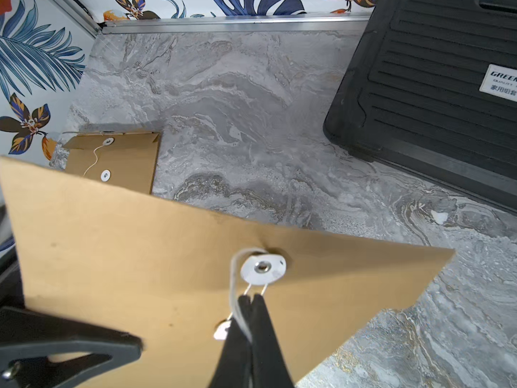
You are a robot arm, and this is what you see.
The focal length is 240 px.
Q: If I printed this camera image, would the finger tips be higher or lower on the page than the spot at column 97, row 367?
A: In the camera image, the finger tips appear higher than the spot at column 97, row 367.
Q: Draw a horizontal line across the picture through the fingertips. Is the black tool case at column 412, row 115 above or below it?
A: The black tool case at column 412, row 115 appears above the fingertips in the picture.
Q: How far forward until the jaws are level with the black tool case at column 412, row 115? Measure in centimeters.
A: 27.3 centimeters ahead.
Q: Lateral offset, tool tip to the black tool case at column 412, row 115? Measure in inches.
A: My estimate is 8.7 inches right.
